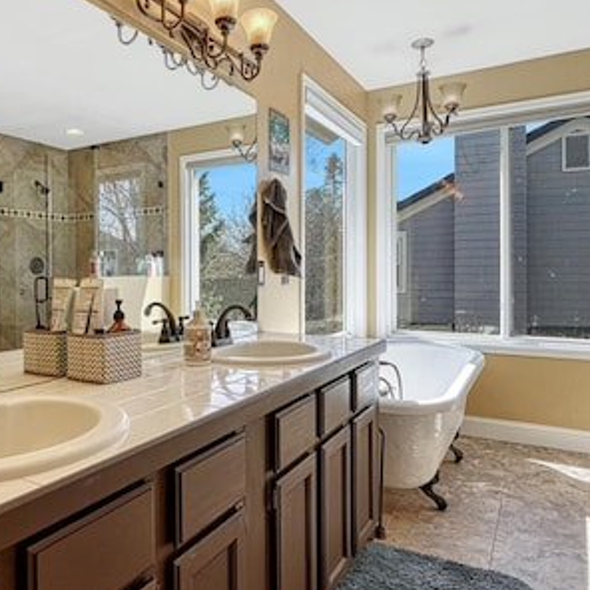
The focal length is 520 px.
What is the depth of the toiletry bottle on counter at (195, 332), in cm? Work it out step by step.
Edges: (195, 308), (196, 363)
Real size ≈ 18.6 cm
Size in pixels = √((196 − 195)² + (363 − 308)²) = 55 px
Depth = focal length × real size / size in pixels = 520 × 18.6 / 55 = 175.9 cm
